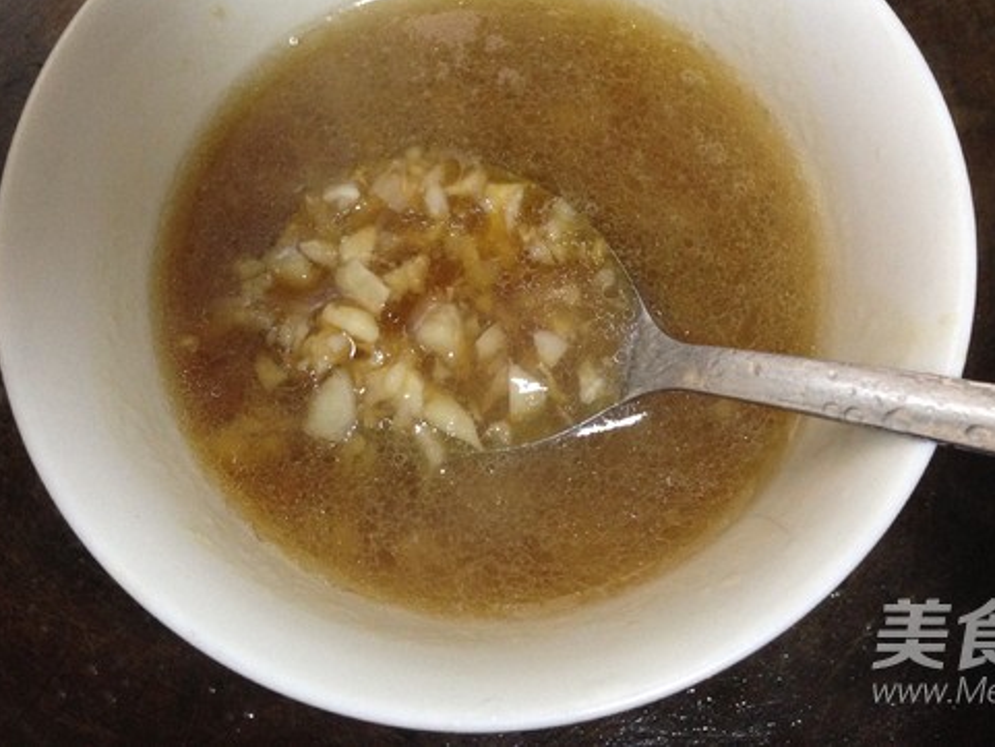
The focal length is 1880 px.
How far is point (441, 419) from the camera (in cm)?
25.2
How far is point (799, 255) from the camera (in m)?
0.258
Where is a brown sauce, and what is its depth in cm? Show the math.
Location: (590, 154)
Endpoints: (373, 594), (621, 5)
Size in pixels = sqrt((621 - 373)^2 + (594 - 5)^2) = 639 px
Physical size: about 9.0 cm
Distance = focal length * physical size / size in pixels = 1880 * 9.0 / 639 = 26.5 cm
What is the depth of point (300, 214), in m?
0.265
